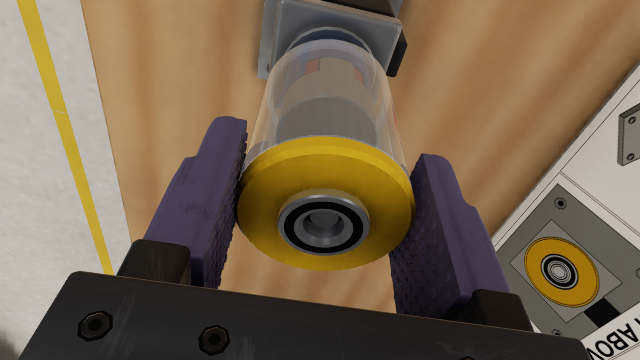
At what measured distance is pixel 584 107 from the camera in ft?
0.981

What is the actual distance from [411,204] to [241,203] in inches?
1.97

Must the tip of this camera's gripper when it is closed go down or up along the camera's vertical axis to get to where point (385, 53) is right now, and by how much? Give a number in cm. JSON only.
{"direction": "up", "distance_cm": 6.2}

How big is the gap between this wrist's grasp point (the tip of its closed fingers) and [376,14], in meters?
0.095

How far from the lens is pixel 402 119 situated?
31.2 cm

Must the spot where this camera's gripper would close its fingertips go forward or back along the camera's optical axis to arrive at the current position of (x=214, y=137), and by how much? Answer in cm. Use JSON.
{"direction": "back", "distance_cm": 2.6}

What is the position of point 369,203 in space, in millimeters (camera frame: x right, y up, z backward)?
(14, -7, -109)

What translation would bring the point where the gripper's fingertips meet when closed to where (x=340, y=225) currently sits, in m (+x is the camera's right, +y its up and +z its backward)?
(0.005, -0.015, 0.013)

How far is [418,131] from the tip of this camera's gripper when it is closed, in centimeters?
20.9

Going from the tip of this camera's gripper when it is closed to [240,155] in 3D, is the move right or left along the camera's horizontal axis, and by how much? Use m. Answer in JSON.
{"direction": "left", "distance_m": 0.024}

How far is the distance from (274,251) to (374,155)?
1.98 inches

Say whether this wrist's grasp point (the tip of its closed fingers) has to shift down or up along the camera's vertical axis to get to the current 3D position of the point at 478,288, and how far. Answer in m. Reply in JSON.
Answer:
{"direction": "down", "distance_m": 0.025}

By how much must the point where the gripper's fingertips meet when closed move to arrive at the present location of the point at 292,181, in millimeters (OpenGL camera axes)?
(-9, -1, 27)

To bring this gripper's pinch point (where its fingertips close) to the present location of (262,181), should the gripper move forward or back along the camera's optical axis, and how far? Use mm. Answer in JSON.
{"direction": "back", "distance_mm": 27}

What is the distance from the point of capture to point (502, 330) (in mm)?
71

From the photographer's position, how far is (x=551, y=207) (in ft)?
1.122

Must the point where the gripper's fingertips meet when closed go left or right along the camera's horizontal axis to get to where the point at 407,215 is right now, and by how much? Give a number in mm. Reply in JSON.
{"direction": "right", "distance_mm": 25}

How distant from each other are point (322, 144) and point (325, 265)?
5.1cm

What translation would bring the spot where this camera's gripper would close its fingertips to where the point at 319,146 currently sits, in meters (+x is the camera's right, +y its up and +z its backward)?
(-0.002, 0.008, 0.034)

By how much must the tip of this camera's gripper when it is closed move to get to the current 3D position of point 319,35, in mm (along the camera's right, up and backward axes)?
(-2, 67, -43)
